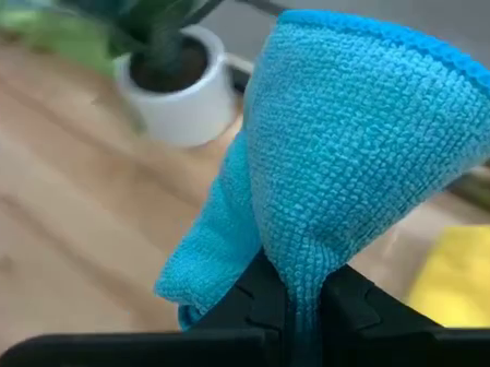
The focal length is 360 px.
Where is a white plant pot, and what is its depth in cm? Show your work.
Location: (188, 115)
Edges: (136, 111), (227, 71)
Apparent size = √((227 - 136)² + (111 - 71)²) = 99 px
Physical size ≈ 9.3 cm
Distance = focal length × physical size / apparent size = 360 × 9.3 / 99 = 33.8 cm
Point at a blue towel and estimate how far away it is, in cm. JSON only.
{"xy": [380, 113], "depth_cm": 7.9}
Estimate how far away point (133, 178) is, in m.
0.353
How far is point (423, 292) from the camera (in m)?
0.229
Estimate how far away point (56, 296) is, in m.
0.303
